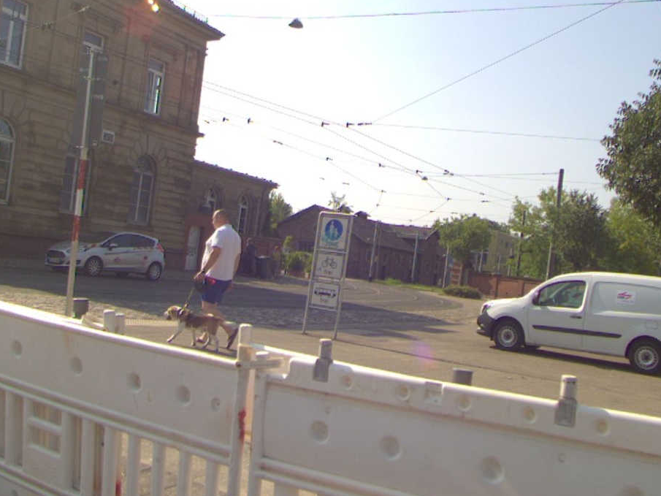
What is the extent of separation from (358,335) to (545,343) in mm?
3789

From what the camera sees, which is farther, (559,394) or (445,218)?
(445,218)

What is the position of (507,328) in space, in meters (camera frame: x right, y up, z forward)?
(3.73, -1.63, 15.26)

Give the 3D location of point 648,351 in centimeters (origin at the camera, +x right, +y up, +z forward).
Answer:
(596, -188, 1371)

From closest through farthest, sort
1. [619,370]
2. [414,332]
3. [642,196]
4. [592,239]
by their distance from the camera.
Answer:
[619,370] < [414,332] < [642,196] < [592,239]

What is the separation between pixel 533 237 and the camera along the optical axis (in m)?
60.8

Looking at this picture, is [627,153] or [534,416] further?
[627,153]

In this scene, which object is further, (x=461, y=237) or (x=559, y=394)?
(x=461, y=237)

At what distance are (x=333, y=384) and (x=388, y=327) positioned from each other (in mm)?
10076

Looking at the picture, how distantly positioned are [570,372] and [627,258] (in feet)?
196

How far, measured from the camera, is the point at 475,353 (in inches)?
543

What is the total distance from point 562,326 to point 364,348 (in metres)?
4.78

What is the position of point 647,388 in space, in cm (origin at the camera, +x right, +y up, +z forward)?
(497, -213, 1143)

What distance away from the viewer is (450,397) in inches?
311

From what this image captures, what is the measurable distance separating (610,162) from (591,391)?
13010mm

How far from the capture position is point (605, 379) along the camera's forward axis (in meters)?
12.0

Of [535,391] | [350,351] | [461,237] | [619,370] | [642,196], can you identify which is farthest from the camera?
[461,237]

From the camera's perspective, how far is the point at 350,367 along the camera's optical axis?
9361mm

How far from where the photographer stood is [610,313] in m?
14.0

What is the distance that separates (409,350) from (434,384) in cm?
392

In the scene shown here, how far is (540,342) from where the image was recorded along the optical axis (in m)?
14.8

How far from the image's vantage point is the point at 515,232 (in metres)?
66.2

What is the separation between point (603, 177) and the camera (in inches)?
802
